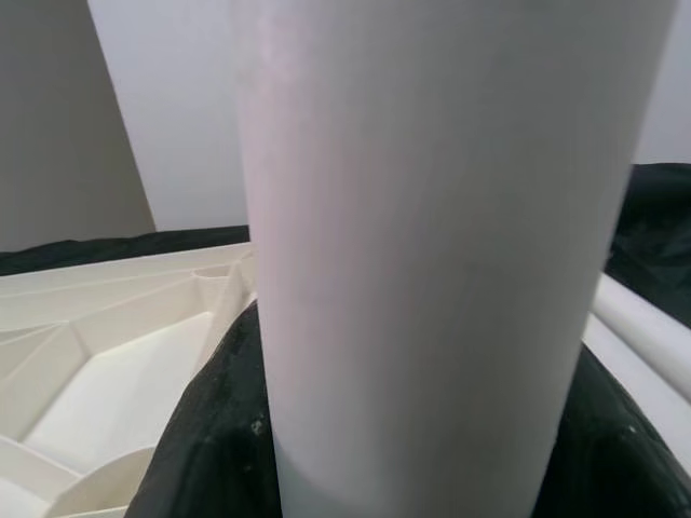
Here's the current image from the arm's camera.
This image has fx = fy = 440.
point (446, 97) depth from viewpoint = 4.3 cm
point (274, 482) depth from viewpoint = 6.0 cm
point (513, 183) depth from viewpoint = 4.7 cm
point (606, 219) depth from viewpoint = 5.4 cm
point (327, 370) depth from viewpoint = 5.2 cm
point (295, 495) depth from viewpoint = 6.0 cm
